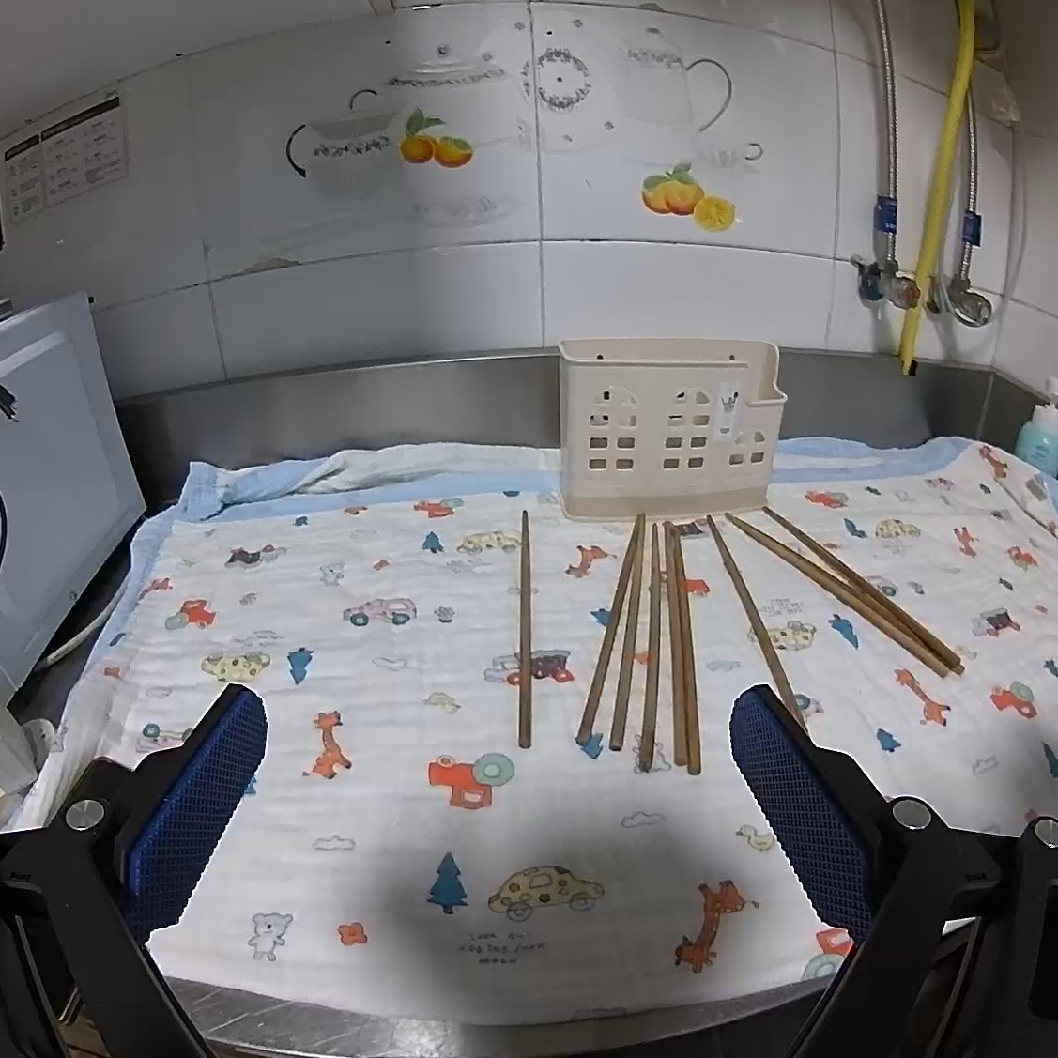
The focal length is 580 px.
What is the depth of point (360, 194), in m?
0.464
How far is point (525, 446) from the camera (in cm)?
58.1
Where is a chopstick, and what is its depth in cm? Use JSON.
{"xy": [818, 575], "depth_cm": 40.1}
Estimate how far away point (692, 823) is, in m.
0.252
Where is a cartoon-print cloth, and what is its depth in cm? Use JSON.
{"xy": [406, 863], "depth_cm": 24.3}
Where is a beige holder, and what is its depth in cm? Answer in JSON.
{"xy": [671, 426], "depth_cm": 44.5}
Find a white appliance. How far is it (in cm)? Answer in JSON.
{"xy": [61, 468], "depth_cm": 38.6}
